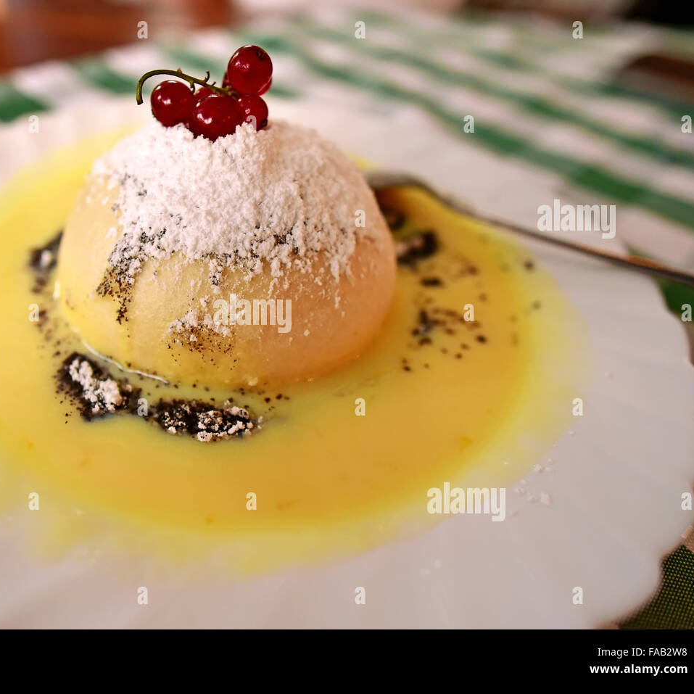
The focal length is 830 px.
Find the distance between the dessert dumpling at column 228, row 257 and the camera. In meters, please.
roughly 0.239 m
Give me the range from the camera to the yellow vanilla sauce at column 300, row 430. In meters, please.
roughly 0.238 m
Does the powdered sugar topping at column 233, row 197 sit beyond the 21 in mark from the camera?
nope
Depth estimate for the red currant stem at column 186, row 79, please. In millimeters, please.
roughly 235 mm
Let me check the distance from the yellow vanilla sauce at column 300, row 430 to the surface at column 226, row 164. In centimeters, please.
roughly 7.9 cm
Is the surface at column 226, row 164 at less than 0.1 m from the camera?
nope
